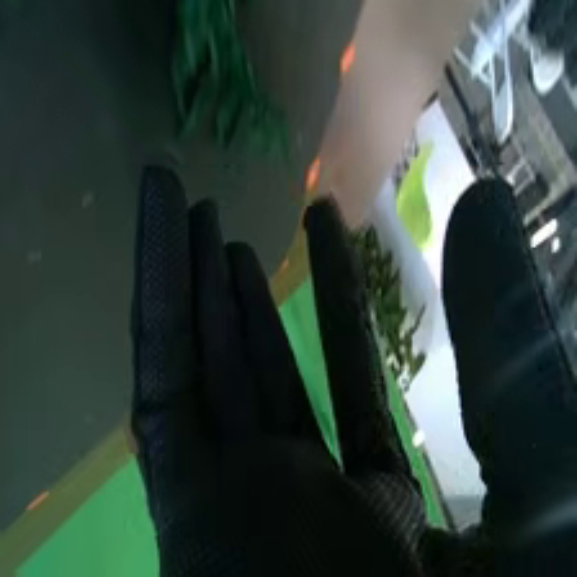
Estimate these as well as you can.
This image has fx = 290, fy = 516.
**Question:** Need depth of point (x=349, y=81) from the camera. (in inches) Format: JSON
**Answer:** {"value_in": 9.0}

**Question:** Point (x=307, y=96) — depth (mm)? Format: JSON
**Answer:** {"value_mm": 204}

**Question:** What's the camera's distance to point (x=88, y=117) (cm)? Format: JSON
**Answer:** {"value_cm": 11.3}

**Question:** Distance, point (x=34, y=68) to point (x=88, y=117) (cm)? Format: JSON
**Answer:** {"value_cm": 2.0}

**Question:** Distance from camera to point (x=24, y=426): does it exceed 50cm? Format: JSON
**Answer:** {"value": false}

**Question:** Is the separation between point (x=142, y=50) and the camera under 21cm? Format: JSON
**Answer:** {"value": true}

